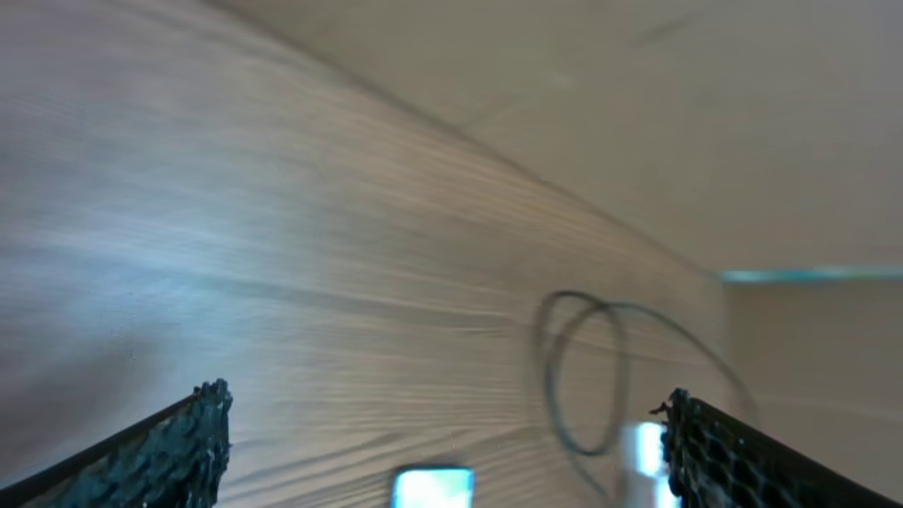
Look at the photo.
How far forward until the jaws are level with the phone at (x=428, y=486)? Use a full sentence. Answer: The approach depth from the fingertips to the phone at (x=428, y=486) is about 16.3 cm.
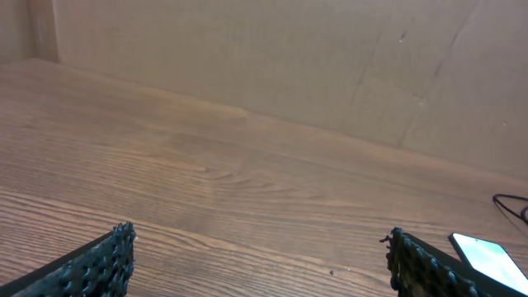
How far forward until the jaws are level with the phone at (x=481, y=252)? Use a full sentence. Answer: The approach depth from the fingertips to the phone at (x=481, y=252) is about 18.8 cm.
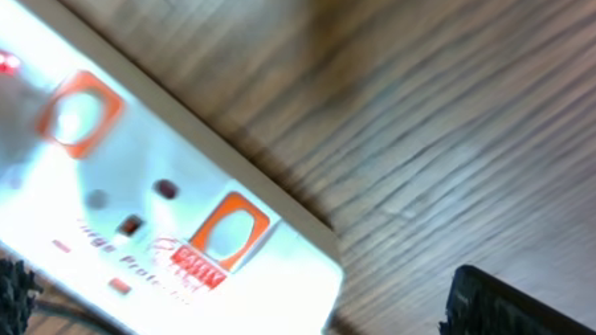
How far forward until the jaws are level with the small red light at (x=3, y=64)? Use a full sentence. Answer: The approach depth from the fingertips to the small red light at (x=3, y=64) is about 3.7 cm.
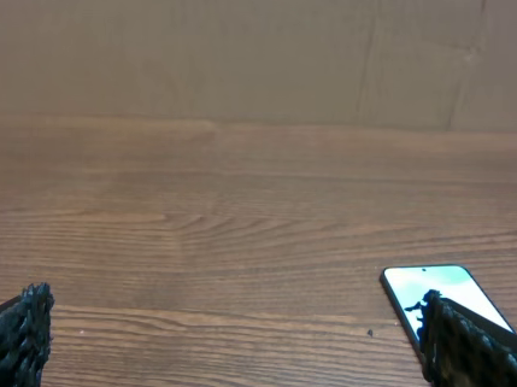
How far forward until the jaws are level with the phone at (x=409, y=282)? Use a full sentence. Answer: The approach depth from the fingertips to the phone at (x=409, y=282) is about 17.7 cm.
